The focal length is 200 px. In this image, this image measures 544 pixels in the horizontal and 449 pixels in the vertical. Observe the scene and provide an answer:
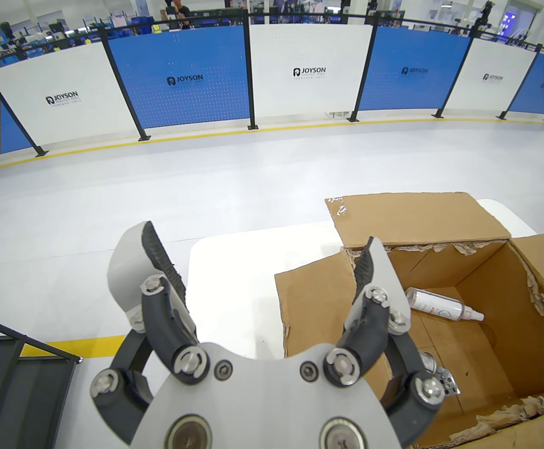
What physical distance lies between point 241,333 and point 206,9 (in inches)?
203.60

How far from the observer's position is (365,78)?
2476 millimetres

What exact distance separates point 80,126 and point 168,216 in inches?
80.50

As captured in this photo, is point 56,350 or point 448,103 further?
point 448,103

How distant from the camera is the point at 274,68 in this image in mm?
2289

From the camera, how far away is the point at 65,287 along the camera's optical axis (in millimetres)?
1196

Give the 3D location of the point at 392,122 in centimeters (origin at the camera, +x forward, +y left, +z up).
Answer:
(278.0, -182.0, 149.9)

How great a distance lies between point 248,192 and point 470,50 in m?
3.483

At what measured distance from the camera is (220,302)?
1.350ft

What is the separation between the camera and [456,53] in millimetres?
2303

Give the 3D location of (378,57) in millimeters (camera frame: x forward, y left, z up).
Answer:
(2323, -1399, 2073)

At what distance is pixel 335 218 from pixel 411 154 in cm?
253.0

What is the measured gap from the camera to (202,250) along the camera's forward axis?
19.64 inches

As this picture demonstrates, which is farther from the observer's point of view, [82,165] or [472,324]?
[82,165]

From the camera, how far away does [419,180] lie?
1869 mm

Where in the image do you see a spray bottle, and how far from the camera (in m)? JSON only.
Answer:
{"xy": [442, 307], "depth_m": 0.358}

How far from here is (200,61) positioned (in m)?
2.126

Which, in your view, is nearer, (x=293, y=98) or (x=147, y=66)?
(x=147, y=66)
